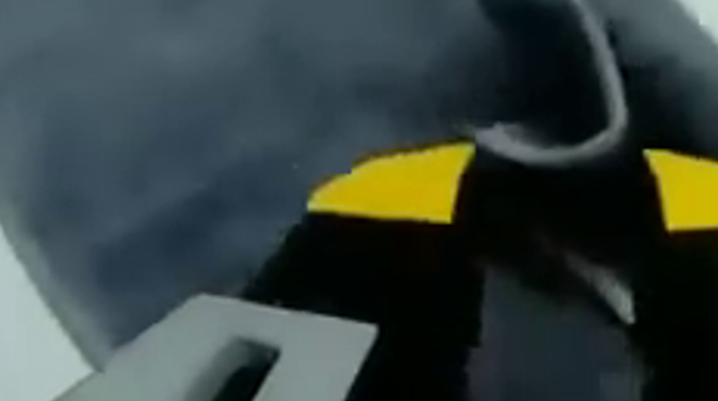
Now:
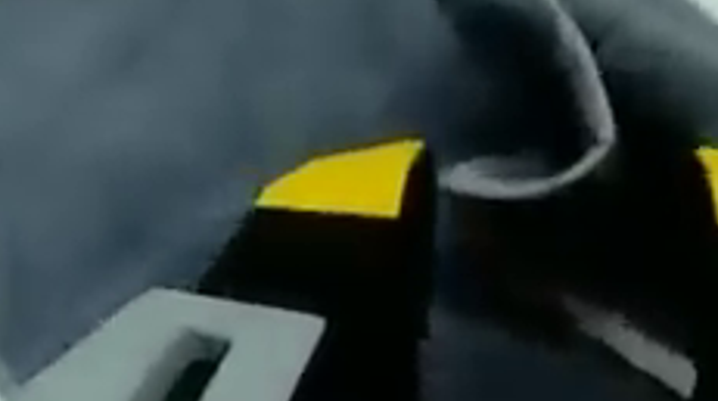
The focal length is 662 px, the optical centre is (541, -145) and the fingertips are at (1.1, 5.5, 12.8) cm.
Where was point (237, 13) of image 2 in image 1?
out of view
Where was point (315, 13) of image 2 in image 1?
out of view
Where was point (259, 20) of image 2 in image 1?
out of view
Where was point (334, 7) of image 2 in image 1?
out of view
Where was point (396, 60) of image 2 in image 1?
[435, 33]
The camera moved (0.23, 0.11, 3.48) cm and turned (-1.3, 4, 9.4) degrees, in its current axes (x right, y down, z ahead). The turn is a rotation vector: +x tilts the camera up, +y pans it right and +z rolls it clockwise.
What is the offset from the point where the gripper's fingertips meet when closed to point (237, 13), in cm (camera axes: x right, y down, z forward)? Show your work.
In image 1: out of view, so can't triangulate
Estimated depth ≈ 29.7 cm
Right of the camera ≈ -15.1 cm
Down from the camera ≈ 7.9 cm
Offset = (right, down, depth) - fingertips = (-15.1, 7.9, 29.7) - (1.1, 5.5, 12.8) = (-16.2, 2.4, 16.9) cm
Between the fingers? no
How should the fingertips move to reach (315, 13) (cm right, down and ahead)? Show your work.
In image 1: out of view, so can't triangulate
Estimated depth ≈ 28.8 cm
Right of the camera ≈ -10.5 cm
Down from the camera ≈ 7.4 cm
Offset = (right, down, depth) - fingertips = (-10.5, 7.4, 28.8) - (1.1, 5.5, 12.8) = (-11.6, 1.9, 16.0) cm
Between the fingers? no
